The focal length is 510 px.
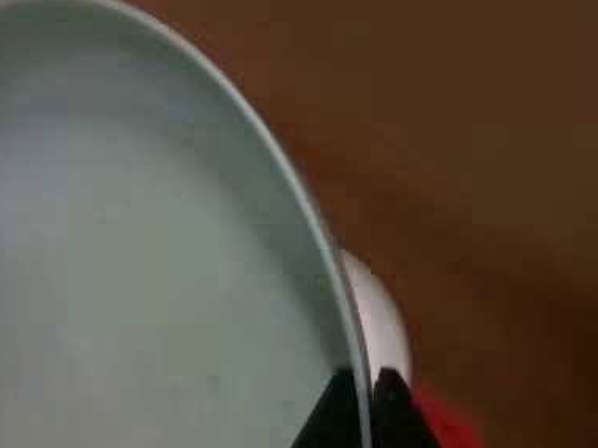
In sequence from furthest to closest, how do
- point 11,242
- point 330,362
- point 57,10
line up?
point 11,242, point 57,10, point 330,362

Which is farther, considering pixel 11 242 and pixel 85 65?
pixel 11 242

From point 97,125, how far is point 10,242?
0.045 m

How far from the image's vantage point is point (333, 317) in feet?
0.339

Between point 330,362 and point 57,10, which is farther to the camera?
point 57,10

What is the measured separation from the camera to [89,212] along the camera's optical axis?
13.3cm

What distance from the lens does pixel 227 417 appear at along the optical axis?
11.6 cm

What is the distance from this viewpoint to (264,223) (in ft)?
0.360

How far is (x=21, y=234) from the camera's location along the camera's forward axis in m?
0.146

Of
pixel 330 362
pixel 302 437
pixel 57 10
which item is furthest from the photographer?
pixel 57 10

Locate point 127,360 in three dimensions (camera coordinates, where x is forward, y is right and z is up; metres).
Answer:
(0.129, -0.040, -0.032)

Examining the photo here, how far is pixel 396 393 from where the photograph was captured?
0.258 ft

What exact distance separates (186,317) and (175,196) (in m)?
0.028

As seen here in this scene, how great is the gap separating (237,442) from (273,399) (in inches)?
0.58

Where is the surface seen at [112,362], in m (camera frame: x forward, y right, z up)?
(0.132, -0.044, -0.033)

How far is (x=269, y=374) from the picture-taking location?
11.0 cm

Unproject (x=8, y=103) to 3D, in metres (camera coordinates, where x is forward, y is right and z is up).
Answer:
(0.140, -0.074, 0.031)

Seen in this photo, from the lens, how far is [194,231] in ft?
0.390

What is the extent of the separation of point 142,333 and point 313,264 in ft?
0.157

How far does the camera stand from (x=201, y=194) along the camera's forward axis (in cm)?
11.8

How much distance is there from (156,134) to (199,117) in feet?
0.044

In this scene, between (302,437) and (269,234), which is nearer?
(302,437)
